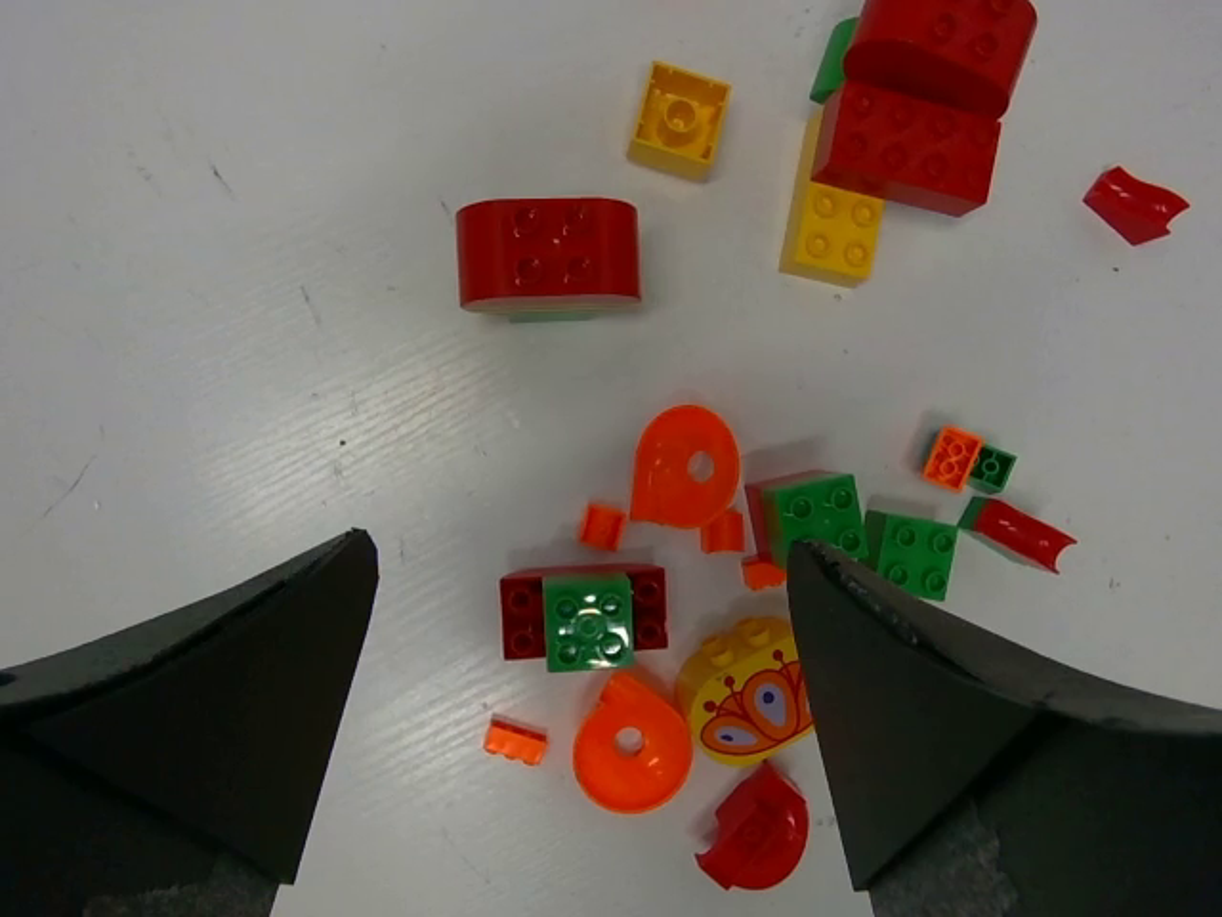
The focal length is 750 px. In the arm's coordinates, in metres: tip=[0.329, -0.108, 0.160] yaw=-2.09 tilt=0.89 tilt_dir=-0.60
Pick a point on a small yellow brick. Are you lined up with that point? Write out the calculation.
Small yellow brick: pixel (680, 115)
Where the gripper would land if it went straight down: (559, 507)
Offset right in the picture ≈ 0.046 m
Offset up in the picture ≈ 0.154 m
Picture right, in the arm's axes = (cos(yaw), sin(yaw)) = (cos(-2.09), sin(-2.09)) = (-0.496, -0.868)
Picture up, in the arm's axes = (-sin(yaw), cos(yaw)) = (0.868, -0.496)
Move = offset right * picture right + offset up * picture up = 0.046 * (-0.496, -0.868) + 0.154 * (0.868, -0.496) = (0.111, -0.116) m
New position = tip + move = (0.329, -0.108) + (0.111, -0.116) = (0.440, -0.224) m
Distance to move = sqrt(0.111^2 + (-0.116)^2) = 0.161 m
Lined up (within 0.02 m)? 0.161 >= 0.02, so no
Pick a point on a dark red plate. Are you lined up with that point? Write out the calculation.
Dark red plate: pixel (524, 618)
Where the gripper would land if it went straight down: (559, 507)
Offset right in the picture ≈ -0.013 m
Offset up in the picture ≈ -0.041 m
Picture right, in the arm's axes = (cos(yaw), sin(yaw)) = (cos(-2.09), sin(-2.09)) = (-0.496, -0.868)
Picture up, in the arm's axes = (-sin(yaw), cos(yaw)) = (0.868, -0.496)
Move = offset right * picture right + offset up * picture up = -0.013 * (-0.496, -0.868) + (-0.041) * (0.868, -0.496) = (-0.029, 0.032) m
New position = tip + move = (0.329, -0.108) + (-0.029, 0.032) = (0.300, -0.076) m
Distance to move = sqrt((-0.029)^2 + 0.032^2) = 0.043 m
Lined up (within 0.02 m)? 0.043 >= 0.02, so no
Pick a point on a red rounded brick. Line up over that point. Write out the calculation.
Red rounded brick: pixel (548, 253)
Where the gripper would land if it went straight down: (559, 507)
Offset right in the picture ≈ -0.005 m
Offset up in the picture ≈ 0.086 m
Picture right, in the arm's axes = (cos(yaw), sin(yaw)) = (cos(-2.09), sin(-2.09)) = (-0.496, -0.868)
Picture up, in the arm's axes = (-sin(yaw), cos(yaw)) = (0.868, -0.496)
Move = offset right * picture right + offset up * picture up = -0.005 * (-0.496, -0.868) + 0.086 * (0.868, -0.496) = (0.077, -0.038) m
New position = tip + move = (0.329, -0.108) + (0.077, -0.038) = (0.406, -0.146) m
Distance to move = sqrt(0.077^2 + (-0.038)^2) = 0.086 m
Already lined up (within 0.02 m)? 0.086 >= 0.02, so no
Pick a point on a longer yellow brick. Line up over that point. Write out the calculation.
Longer yellow brick: pixel (835, 226)
Where the gripper would land if it went straight down: (559, 507)
Offset right in the picture ≈ 0.107 m
Offset up in the picture ≈ 0.112 m
Picture right, in the arm's axes = (cos(yaw), sin(yaw)) = (cos(-2.09), sin(-2.09)) = (-0.496, -0.868)
Picture up, in the arm's axes = (-sin(yaw), cos(yaw)) = (0.868, -0.496)
Move = offset right * picture right + offset up * picture up = 0.107 * (-0.496, -0.868) + 0.112 * (0.868, -0.496) = (0.044, -0.148) m
New position = tip + move = (0.329, -0.108) + (0.044, -0.148) = (0.373, -0.256) m
Distance to move = sqrt(0.044^2 + (-0.148)^2) = 0.154 m
Already lined up (within 0.02 m)? 0.154 >= 0.02, so no
